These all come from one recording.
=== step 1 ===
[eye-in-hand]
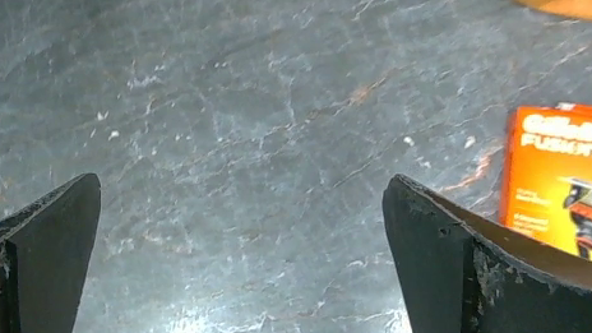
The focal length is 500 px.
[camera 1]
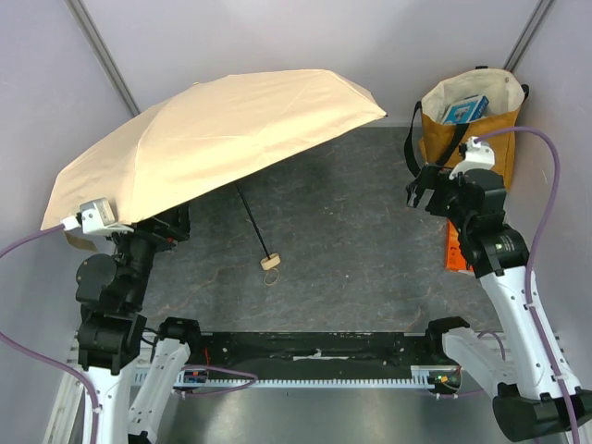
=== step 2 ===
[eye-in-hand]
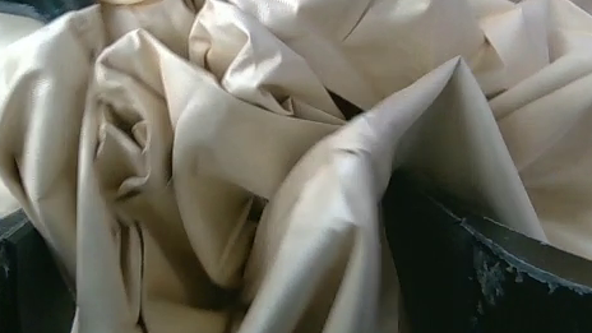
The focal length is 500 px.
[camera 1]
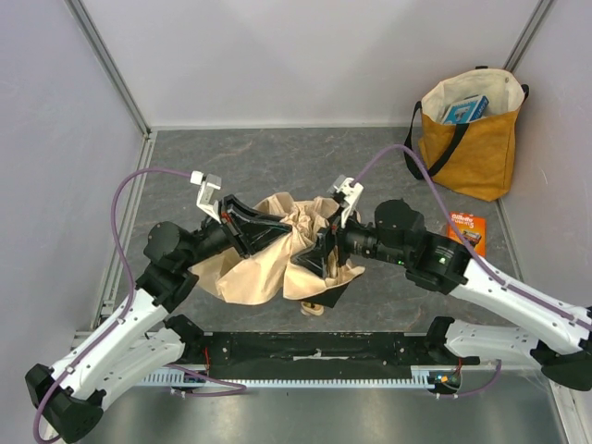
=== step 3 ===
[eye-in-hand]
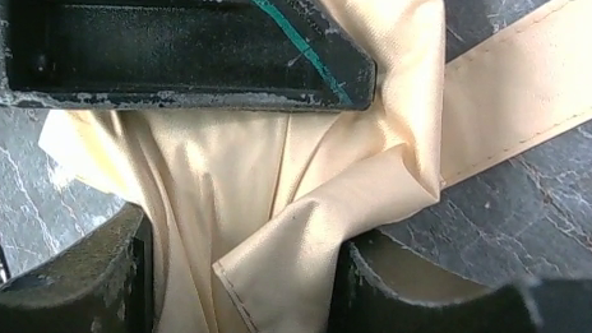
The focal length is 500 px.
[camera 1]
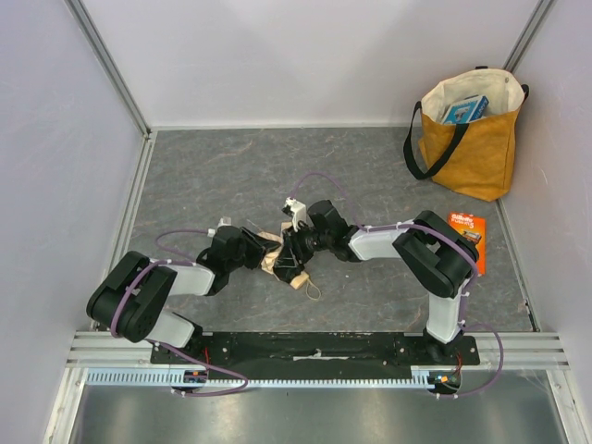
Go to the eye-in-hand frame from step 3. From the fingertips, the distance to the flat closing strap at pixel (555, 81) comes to 89mm.
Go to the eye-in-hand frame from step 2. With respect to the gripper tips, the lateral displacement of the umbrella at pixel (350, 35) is 25mm right.
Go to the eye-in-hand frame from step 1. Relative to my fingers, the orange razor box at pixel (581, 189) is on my right.
